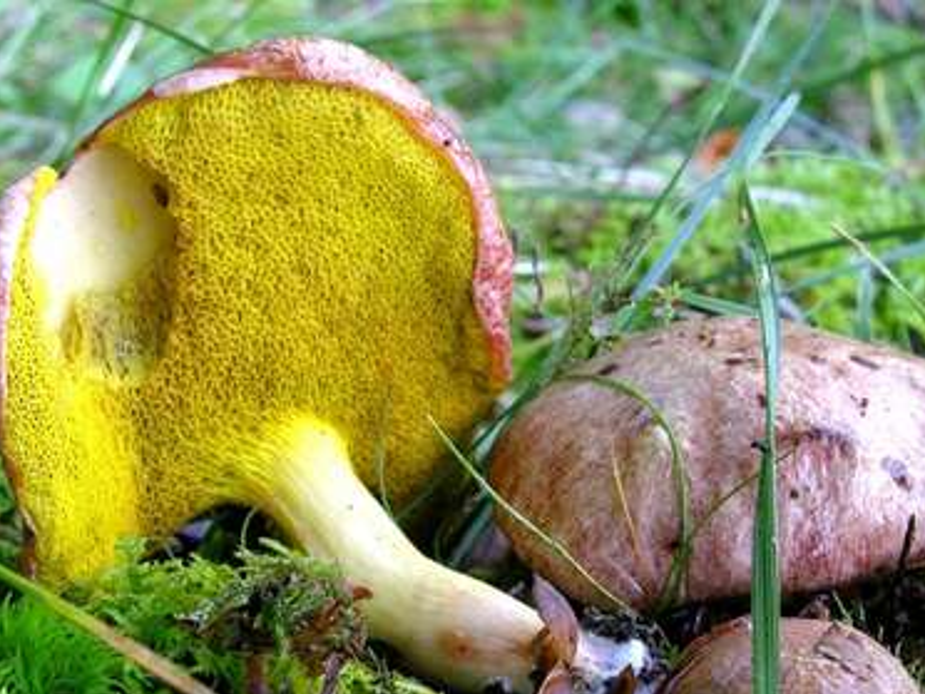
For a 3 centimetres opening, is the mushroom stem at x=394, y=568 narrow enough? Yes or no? Yes
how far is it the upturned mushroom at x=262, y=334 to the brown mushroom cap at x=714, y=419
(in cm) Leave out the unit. 7.6
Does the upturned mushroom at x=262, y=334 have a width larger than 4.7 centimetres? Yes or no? Yes
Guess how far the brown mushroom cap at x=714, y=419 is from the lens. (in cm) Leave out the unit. 31.9
